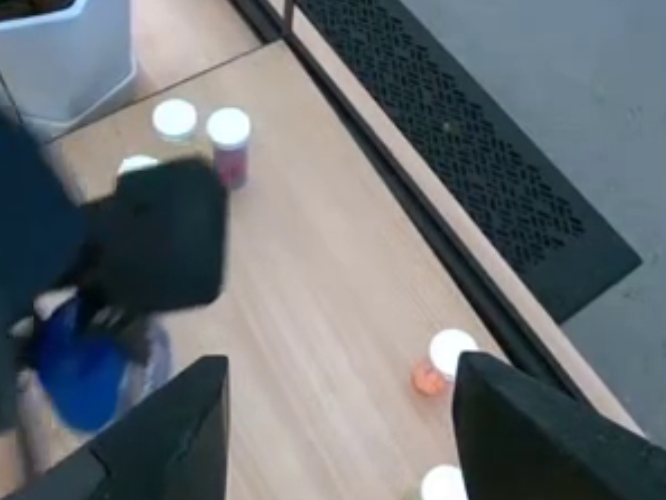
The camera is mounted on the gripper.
For the log: distance between the spot at (590,467) and the spot at (86,382)? In cm, please. Return JSON.
=> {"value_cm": 28.4}
How far apart, point to point, are the spot at (371,306) and the spot at (14,162)? In cm, please. Return JSON.
=> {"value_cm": 32.4}
What's the depth of the spot at (485,16) in this frame? In cm, please. Return JSON.
=> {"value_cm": 175.8}
Range to the spot at (411,250)? In cm, please. Return JSON.
=> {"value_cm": 48.7}
Compute the norm of the vector from the spot at (485,16) to the spot at (167,424). In cm, please. Return JSON.
=> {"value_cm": 181.3}
please estimate depth for the spot at (14,162)
In cm, please. Return JSON.
=> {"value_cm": 16.5}
Tell me the distance from the camera to the spot at (167,424). In cm, please. Return JSON.
=> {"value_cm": 7.8}
In terms of distance from the camera, does the spot at (86,382) exceed the spot at (371,306)? Return JSON.
=> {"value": false}
